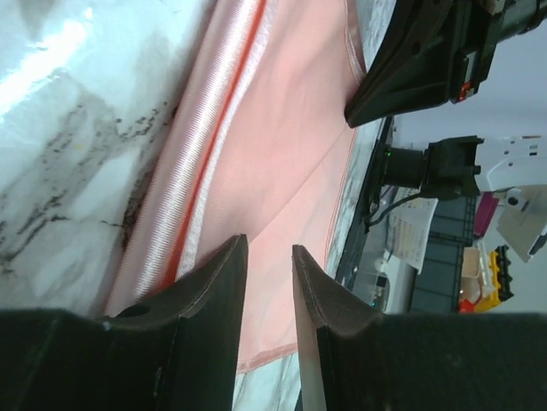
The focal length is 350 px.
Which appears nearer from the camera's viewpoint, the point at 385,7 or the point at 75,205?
the point at 75,205

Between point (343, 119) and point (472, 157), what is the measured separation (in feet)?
0.956

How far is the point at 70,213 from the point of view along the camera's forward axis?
3.19 inches

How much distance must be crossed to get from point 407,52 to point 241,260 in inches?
7.76

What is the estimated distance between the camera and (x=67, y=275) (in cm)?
8.3

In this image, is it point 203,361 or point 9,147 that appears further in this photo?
point 203,361

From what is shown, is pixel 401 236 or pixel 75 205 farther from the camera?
pixel 401 236

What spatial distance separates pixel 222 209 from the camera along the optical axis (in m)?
0.142

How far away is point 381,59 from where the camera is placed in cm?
26.5

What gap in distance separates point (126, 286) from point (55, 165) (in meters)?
0.039

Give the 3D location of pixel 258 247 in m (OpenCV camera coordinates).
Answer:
(-0.008, 0.022, 0.185)

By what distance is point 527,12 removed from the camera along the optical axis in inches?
8.90

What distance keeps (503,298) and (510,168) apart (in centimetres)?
230.0

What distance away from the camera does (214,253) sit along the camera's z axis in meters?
0.142

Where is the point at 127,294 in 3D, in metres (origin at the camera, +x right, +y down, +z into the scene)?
(-0.041, 0.025, 0.098)

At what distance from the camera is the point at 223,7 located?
114 mm

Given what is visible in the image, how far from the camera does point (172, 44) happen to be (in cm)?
10.2
